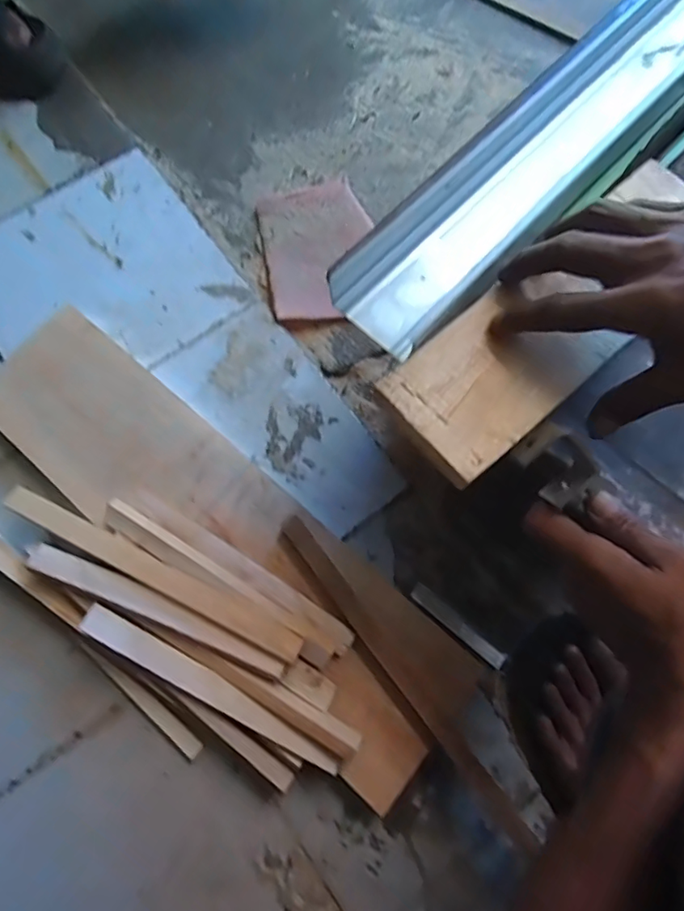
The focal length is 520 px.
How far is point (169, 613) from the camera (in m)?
0.481
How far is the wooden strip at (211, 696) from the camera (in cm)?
47.6
